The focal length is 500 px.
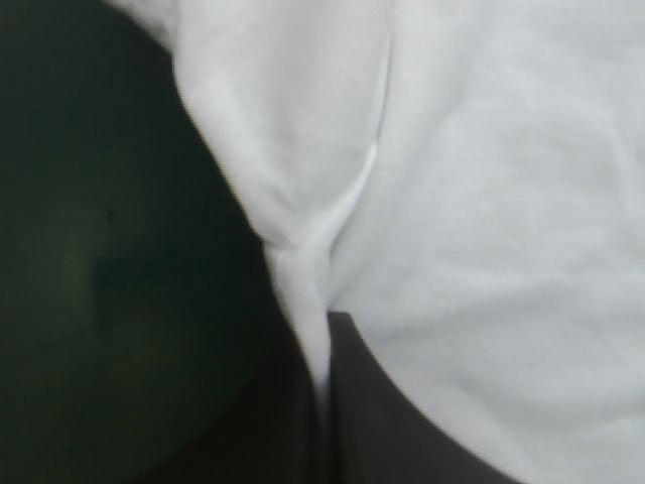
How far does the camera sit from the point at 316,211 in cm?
11.8

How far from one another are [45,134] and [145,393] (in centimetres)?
6.7

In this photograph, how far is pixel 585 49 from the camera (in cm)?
12.3

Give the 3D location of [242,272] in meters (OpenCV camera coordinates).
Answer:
(-0.019, 0.014, 0.122)

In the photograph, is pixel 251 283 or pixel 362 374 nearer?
pixel 362 374

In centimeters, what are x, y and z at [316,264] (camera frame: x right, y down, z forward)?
(0.0, 1.1, 11.9)

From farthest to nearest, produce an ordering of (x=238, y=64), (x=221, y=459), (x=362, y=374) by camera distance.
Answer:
(x=238, y=64), (x=362, y=374), (x=221, y=459)

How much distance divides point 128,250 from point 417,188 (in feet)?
0.235

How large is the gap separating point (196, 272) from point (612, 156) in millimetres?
108

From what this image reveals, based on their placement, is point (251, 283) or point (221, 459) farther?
point (251, 283)

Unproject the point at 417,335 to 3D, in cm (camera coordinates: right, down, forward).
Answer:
(2.5, 3.0, 12.8)

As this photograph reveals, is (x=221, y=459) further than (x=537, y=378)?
No

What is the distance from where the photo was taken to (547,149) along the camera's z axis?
0.126 m

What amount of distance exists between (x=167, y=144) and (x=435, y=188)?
0.065 m

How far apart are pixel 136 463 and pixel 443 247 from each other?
0.097m

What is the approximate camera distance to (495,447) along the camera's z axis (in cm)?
13.6

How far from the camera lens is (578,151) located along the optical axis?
127mm

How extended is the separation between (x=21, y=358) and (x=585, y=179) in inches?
5.82

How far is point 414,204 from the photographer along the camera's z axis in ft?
0.406

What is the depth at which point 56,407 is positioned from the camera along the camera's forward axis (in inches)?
5.01

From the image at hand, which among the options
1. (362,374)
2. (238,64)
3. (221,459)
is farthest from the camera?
(238,64)

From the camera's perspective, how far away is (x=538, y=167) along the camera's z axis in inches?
5.00

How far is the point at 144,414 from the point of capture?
0.420 feet
